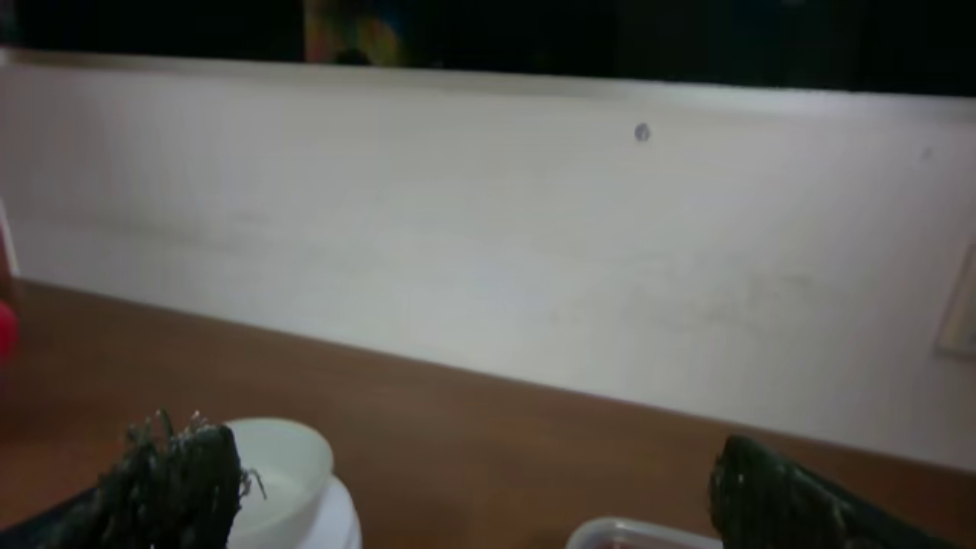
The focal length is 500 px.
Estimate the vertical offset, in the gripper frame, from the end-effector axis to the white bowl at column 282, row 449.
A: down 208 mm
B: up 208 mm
A
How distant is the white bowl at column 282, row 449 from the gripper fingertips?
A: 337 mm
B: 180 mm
A
